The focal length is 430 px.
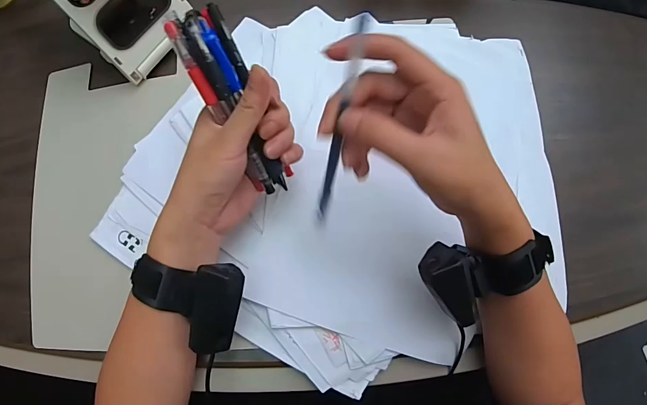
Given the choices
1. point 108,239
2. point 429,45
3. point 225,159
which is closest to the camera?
point 225,159

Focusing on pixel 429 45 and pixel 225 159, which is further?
pixel 429 45

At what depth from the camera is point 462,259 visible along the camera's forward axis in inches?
10.93

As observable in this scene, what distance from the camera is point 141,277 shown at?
0.30 meters

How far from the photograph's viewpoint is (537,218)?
1.250 feet

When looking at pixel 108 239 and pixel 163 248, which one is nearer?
pixel 163 248

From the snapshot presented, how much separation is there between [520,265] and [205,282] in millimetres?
221

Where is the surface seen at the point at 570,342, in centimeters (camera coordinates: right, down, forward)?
(21.3, 12.0, 30.5)

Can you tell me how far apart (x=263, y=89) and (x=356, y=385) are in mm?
257

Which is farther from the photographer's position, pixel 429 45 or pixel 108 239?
pixel 429 45

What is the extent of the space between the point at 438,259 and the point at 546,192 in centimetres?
18.5

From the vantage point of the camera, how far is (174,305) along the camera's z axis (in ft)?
0.97

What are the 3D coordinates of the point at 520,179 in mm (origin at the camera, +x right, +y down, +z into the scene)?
(195, -21, 386)

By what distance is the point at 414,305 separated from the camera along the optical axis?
35.6 centimetres

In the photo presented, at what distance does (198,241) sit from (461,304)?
20.1cm

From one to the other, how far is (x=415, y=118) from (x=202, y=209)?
0.16m

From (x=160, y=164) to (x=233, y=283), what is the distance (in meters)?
0.17

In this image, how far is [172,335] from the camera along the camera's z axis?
11.79 inches

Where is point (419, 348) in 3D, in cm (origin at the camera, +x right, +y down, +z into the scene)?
(8.5, 12.7, 35.0)

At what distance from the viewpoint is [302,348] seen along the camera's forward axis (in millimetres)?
350

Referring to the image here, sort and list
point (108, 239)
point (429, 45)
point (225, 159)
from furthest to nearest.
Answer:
point (429, 45) → point (108, 239) → point (225, 159)

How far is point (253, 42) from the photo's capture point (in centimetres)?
41.3

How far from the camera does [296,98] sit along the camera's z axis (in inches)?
15.66
